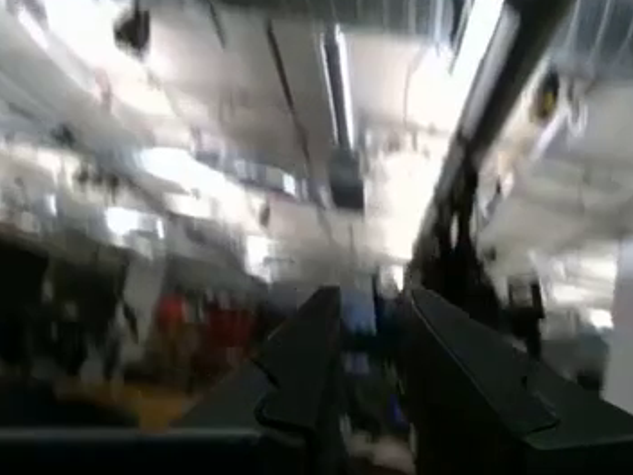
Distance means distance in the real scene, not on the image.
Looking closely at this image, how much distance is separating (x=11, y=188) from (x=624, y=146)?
208.44 inches

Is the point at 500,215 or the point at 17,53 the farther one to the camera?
the point at 500,215

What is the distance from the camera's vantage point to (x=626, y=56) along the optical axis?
275.9 cm

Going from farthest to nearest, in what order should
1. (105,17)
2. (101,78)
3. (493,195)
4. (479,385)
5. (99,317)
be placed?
(99,317) > (493,195) > (101,78) > (105,17) > (479,385)

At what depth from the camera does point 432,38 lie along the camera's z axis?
9.239 feet

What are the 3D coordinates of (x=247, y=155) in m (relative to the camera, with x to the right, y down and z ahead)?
(-0.635, -0.758, 5.364)

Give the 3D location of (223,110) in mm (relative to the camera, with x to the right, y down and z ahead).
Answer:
(-763, -1050, 4796)

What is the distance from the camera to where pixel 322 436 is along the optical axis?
62mm

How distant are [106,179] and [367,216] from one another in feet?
8.49

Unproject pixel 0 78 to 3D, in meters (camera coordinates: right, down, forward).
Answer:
(-2.316, -1.171, 4.256)

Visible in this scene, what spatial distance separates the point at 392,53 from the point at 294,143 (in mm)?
1631

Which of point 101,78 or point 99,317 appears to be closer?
point 101,78

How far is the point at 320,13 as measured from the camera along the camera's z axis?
9.255 ft

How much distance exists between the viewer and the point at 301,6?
9.170ft

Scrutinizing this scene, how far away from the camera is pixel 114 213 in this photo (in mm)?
5709

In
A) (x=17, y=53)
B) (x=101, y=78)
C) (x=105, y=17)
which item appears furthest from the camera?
(x=101, y=78)

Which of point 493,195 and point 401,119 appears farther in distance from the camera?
point 493,195

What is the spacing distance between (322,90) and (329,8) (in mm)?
1440

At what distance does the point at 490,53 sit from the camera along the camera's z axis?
8.079 feet

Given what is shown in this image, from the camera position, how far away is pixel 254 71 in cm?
413.1

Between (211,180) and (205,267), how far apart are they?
86.0 centimetres

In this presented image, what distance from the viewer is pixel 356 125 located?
4456 millimetres

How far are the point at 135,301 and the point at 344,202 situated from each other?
2.19 metres
